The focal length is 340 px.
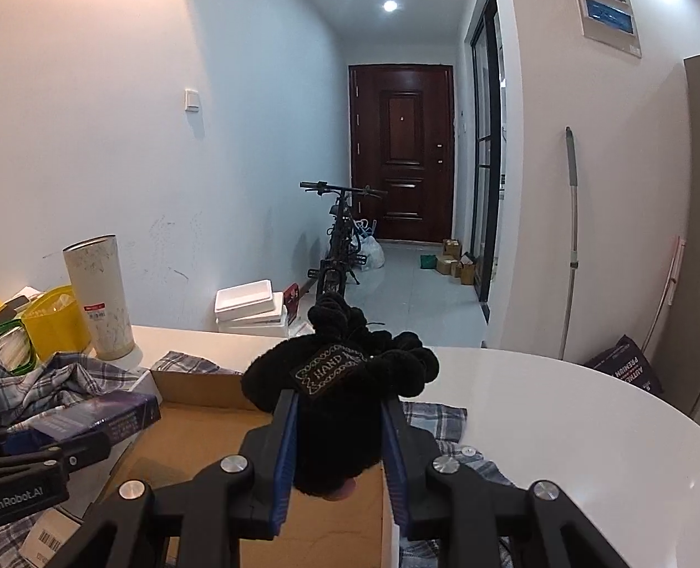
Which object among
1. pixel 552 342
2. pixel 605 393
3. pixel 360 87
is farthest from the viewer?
pixel 360 87

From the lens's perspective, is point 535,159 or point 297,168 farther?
point 297,168

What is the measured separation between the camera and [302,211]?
250.9 cm

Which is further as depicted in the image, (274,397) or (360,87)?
(360,87)

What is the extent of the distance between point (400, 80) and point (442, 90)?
1.625ft

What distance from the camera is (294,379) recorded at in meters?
0.117

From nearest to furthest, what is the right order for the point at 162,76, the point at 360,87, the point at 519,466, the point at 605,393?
the point at 519,466
the point at 605,393
the point at 162,76
the point at 360,87

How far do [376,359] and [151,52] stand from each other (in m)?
1.299

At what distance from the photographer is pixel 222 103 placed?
1323mm

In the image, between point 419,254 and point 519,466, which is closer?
point 519,466

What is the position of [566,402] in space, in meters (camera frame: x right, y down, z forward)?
(0.250, 0.129, 0.316)

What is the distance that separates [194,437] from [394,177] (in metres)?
3.972

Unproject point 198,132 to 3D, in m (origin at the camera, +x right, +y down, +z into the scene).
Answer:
(-0.606, -0.636, 1.201)

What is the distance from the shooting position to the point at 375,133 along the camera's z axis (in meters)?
3.780

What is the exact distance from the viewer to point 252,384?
0.126m

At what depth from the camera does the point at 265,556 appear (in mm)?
163

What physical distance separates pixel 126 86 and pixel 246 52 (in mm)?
891

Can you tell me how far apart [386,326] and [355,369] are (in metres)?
2.062

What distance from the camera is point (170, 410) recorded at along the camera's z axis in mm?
296

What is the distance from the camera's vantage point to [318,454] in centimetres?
10.1

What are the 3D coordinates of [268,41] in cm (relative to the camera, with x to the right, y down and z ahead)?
(-46.1, -146.9, 161.9)

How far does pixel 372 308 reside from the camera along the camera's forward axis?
2417mm

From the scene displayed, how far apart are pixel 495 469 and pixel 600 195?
1382 mm
